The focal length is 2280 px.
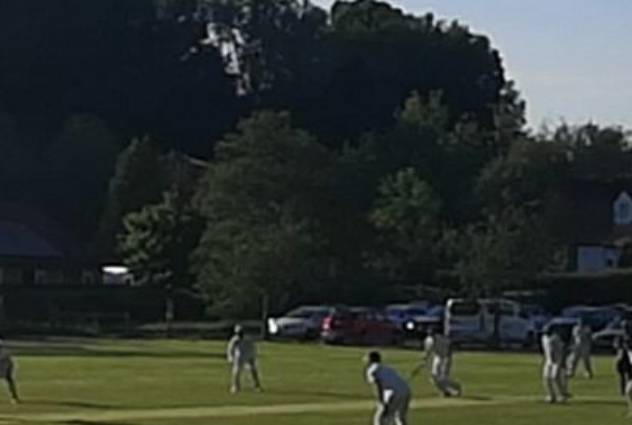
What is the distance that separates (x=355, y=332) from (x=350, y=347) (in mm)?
2609

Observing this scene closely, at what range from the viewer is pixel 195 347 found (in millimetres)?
75749

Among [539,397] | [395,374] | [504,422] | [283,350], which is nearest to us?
[395,374]

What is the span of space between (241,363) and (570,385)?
8.41 metres

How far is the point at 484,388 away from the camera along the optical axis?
167ft

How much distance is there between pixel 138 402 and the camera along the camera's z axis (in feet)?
141

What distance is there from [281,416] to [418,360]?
2677 cm

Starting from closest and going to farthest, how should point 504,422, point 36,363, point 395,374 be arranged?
point 395,374
point 504,422
point 36,363

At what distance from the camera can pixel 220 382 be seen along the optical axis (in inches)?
2038

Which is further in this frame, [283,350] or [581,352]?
[283,350]

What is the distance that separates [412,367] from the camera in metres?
61.2

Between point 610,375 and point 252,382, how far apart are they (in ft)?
38.5

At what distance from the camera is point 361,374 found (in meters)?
56.8

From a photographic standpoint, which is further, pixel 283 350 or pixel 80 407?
pixel 283 350

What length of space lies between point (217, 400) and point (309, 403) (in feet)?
6.60

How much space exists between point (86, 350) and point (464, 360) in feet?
38.8

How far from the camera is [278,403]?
1708 inches

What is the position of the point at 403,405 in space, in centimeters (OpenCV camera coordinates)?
(116, 256, 3041)

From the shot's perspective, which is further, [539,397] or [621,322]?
[621,322]

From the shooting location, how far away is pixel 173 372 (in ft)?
185

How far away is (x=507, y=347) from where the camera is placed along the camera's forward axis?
262ft

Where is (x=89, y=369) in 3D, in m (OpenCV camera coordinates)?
(-5.69, 3.95, 57.17)

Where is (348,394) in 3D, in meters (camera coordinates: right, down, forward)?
(0.67, 3.75, 47.06)
